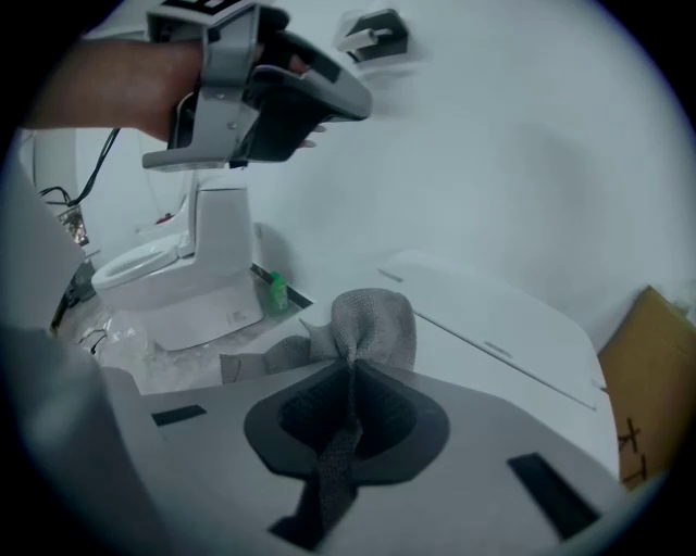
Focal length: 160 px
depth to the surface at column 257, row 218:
92.9 cm.
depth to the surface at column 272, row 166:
67.5 cm.
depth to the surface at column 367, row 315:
12.3 cm.
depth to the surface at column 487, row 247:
31.1 cm.
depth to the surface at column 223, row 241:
49.9 cm.
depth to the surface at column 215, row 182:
42.0 cm.
